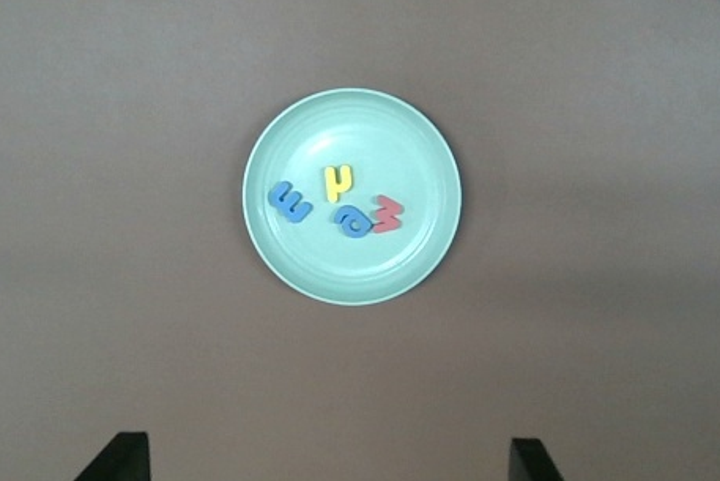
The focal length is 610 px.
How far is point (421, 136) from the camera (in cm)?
56.1
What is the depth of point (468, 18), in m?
0.55
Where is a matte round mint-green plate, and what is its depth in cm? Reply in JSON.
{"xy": [361, 128], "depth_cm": 56.7}
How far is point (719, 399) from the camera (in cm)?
62.0
